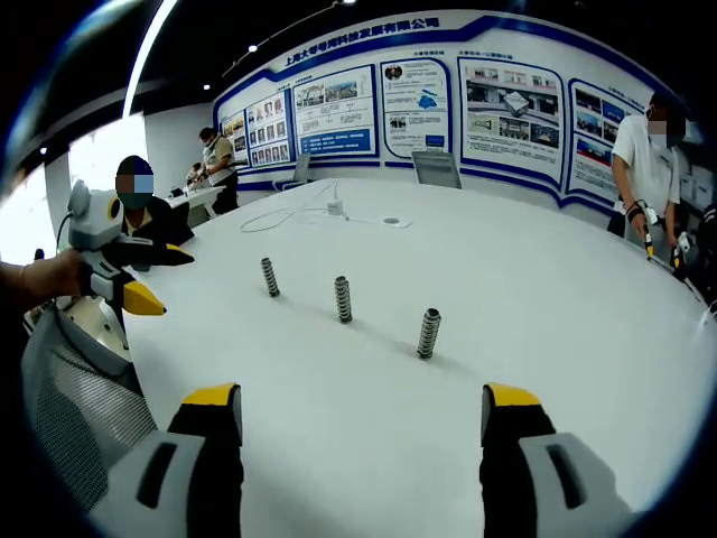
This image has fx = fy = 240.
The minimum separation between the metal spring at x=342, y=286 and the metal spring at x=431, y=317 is 86 millimeters.
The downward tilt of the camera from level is 30 deg.
